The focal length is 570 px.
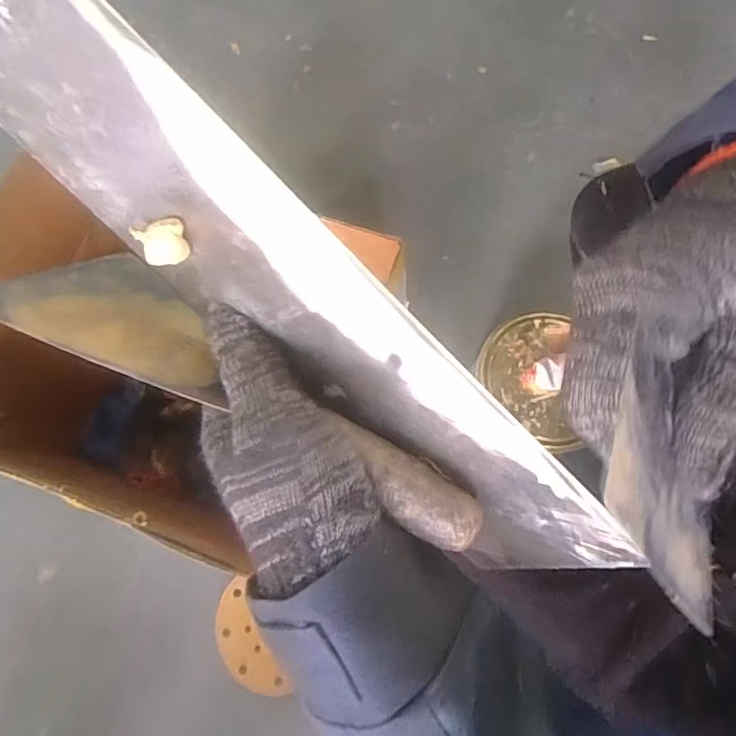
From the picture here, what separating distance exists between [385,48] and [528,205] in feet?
1.202

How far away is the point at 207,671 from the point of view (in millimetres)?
716

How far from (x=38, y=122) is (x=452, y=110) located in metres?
0.797

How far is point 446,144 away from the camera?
88.2 centimetres

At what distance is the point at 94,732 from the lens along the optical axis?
2.236 ft

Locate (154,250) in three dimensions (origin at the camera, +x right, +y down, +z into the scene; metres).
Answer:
(-0.081, -0.046, 0.218)

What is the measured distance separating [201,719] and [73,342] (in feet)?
2.054

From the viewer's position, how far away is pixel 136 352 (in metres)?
0.232

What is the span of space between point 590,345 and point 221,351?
144 millimetres

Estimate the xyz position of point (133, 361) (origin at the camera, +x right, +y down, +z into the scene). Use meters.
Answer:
(-0.091, -0.003, 0.227)

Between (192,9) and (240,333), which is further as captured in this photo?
(192,9)

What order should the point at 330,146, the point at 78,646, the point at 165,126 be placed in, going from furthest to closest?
1. the point at 330,146
2. the point at 78,646
3. the point at 165,126

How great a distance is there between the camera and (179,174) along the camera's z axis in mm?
197

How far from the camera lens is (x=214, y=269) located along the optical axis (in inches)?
8.88

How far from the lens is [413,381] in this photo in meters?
0.211

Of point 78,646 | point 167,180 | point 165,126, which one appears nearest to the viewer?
point 165,126

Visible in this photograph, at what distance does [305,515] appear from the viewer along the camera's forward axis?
0.203 m

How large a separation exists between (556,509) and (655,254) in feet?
0.337

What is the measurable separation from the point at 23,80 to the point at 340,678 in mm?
237

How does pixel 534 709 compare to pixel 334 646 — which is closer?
pixel 334 646

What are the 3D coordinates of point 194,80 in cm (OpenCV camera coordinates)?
(-28.2, -46.8, 90.2)

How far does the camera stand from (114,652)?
713mm

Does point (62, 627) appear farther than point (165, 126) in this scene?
Yes
